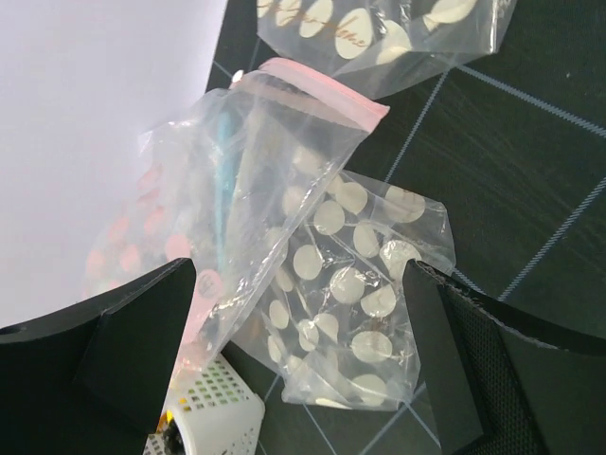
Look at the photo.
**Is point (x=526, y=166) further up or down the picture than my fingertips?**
Up

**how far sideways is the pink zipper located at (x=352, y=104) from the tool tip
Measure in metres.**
Right by 0.031m

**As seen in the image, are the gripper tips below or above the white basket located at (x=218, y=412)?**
Above

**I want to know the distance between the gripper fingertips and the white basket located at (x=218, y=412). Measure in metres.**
0.270m

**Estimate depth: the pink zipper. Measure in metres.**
0.218m

